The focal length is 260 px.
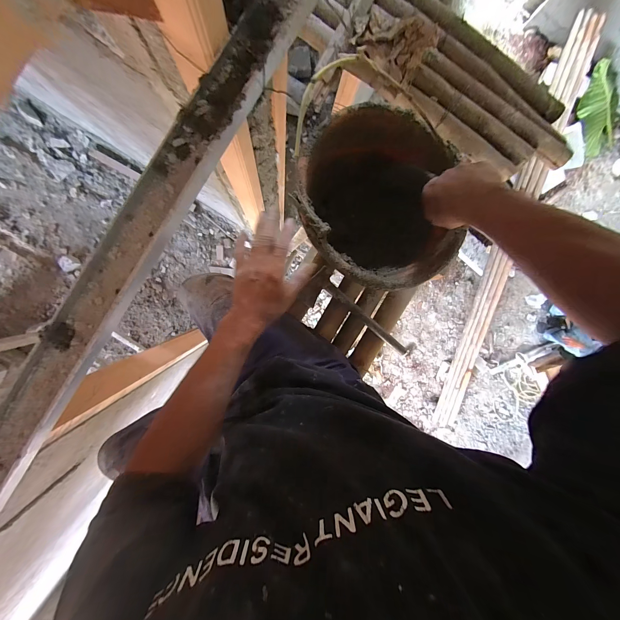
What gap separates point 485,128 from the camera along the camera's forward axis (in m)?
0.693

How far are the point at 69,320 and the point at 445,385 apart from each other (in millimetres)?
2617

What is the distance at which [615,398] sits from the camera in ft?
0.572

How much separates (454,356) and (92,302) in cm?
259.1

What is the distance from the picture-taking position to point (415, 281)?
1.387ft

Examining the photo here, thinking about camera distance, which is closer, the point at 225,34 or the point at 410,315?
the point at 225,34

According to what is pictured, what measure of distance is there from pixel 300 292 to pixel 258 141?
18.59 inches

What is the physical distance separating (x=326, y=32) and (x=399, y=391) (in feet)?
8.011

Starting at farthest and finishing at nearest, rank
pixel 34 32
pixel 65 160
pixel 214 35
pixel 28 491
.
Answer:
pixel 65 160
pixel 28 491
pixel 214 35
pixel 34 32

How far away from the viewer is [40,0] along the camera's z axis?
0.206 m

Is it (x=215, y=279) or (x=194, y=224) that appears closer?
(x=215, y=279)

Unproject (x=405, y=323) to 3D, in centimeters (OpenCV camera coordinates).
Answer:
(87.5, 12.7, 241.2)

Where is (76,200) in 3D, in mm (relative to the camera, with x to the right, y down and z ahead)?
(-1776, -836, 2010)

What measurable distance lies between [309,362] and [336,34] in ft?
2.443

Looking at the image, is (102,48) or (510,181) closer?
(102,48)

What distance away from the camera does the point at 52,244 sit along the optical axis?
2041 millimetres

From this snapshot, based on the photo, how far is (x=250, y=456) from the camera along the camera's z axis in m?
0.328

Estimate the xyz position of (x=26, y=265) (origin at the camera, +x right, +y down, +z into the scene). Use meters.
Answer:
(-2.172, -0.341, 2.021)

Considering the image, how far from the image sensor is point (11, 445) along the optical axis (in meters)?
0.435

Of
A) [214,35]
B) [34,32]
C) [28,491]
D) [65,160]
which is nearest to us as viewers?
[34,32]

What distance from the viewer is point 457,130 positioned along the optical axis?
0.678 m

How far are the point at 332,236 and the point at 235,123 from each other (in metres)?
0.260

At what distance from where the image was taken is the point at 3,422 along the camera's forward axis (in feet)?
1.397
